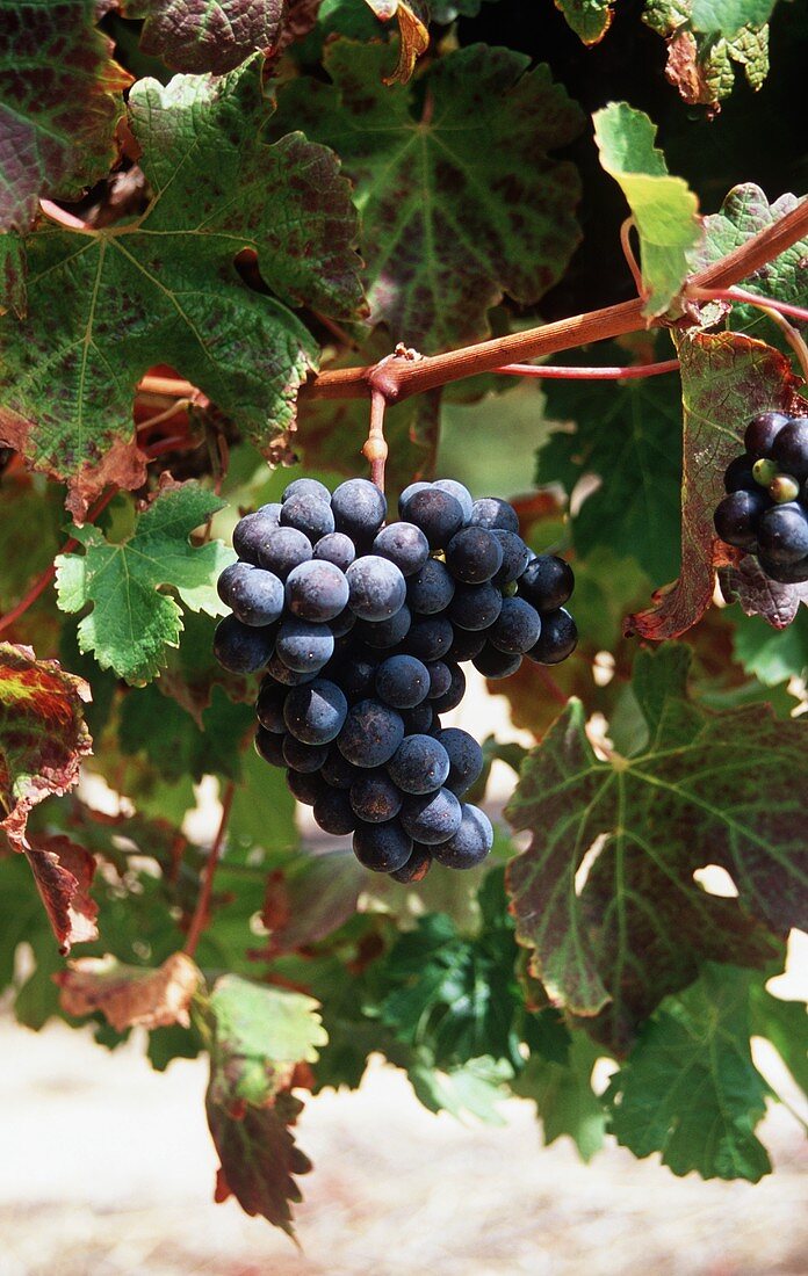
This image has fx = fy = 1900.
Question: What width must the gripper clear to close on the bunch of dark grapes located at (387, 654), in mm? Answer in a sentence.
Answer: The bunch of dark grapes located at (387, 654) measures 107 mm across.

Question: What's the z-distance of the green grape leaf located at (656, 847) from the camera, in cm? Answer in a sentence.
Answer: The green grape leaf located at (656, 847) lies at roughly 66 cm from the camera.

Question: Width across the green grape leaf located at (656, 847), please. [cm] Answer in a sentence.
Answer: The real-world width of the green grape leaf located at (656, 847) is close to 11 cm.

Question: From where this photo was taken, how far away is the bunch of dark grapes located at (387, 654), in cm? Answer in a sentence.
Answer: In camera coordinates, the bunch of dark grapes located at (387, 654) has a depth of 51 cm.

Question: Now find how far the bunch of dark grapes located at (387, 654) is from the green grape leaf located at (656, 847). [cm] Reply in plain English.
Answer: Straight-line distance, the green grape leaf located at (656, 847) to the bunch of dark grapes located at (387, 654): 18 cm.

